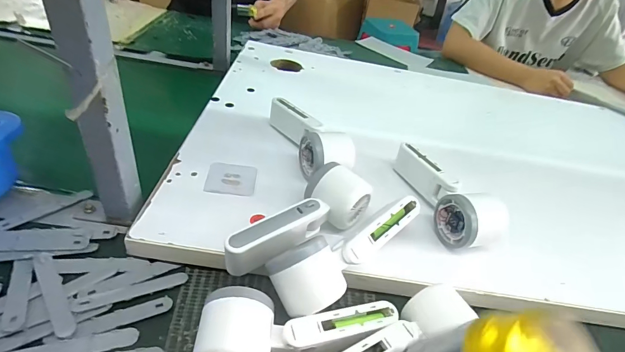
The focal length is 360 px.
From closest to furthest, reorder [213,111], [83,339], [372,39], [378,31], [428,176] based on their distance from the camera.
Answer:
1. [83,339]
2. [428,176]
3. [213,111]
4. [372,39]
5. [378,31]

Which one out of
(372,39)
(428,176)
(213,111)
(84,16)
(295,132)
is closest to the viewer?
(84,16)

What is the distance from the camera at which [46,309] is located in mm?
304

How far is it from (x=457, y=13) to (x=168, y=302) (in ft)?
3.490

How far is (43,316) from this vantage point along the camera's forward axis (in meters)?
0.300

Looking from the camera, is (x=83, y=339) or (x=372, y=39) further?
(x=372, y=39)

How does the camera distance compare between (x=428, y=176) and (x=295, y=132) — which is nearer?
(x=428, y=176)

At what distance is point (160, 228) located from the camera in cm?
36.0

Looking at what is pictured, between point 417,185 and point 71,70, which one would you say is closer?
point 71,70

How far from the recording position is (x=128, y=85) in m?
1.004

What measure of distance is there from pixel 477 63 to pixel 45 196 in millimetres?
1007

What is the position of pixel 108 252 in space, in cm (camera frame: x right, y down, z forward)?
(-20.4, 7.6, 36.0)

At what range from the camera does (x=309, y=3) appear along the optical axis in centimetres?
249.7

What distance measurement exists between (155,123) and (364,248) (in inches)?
38.70

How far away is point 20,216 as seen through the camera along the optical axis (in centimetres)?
37.9

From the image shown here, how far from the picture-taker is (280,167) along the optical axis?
0.464 m

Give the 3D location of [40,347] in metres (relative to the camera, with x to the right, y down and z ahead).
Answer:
(-0.215, 0.136, 0.285)

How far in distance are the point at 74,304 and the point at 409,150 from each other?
397 mm

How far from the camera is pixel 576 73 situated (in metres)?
1.114

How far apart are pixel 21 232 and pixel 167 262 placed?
151 millimetres

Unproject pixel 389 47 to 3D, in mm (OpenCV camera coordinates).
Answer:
(218, -361, 1019)

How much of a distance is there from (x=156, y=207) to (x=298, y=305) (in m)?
0.187

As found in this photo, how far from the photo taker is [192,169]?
0.436 metres
